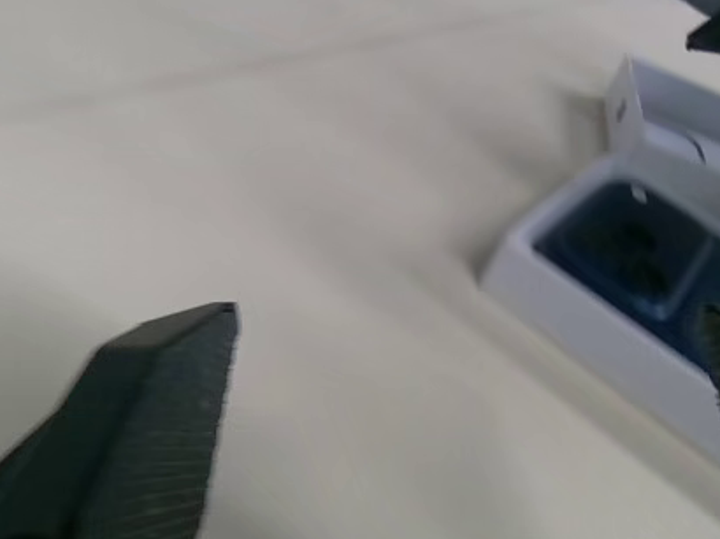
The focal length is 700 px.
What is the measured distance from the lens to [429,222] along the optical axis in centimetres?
23.3

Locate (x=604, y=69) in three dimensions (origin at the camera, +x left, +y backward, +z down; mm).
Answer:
(-145, -401, -119)

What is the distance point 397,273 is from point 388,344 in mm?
30

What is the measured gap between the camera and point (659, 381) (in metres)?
0.19

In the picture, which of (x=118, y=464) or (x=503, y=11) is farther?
(x=503, y=11)

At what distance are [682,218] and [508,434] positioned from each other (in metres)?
0.12

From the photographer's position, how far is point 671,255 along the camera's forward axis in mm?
221

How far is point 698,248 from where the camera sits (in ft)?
0.75

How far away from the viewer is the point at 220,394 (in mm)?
94

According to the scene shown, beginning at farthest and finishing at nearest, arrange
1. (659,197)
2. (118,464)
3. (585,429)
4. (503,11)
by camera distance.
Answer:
(503,11)
(659,197)
(585,429)
(118,464)

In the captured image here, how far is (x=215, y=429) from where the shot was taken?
0.09 meters

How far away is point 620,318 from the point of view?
189 millimetres

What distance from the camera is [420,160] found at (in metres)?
0.26

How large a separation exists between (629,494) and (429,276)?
8.3 centimetres

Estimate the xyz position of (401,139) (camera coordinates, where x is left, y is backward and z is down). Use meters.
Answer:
(-0.016, -0.269, -0.050)

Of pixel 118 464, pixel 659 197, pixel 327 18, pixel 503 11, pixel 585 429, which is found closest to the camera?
pixel 118 464

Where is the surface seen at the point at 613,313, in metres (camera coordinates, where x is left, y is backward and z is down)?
(-0.071, -0.190, 0.012)

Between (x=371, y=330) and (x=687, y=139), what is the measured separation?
0.811 feet

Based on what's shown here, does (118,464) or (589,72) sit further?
(589,72)

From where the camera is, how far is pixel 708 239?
23.5 cm

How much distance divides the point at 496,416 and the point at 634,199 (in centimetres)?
10.9

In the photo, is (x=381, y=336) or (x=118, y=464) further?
(x=381, y=336)

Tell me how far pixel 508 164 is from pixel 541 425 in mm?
130
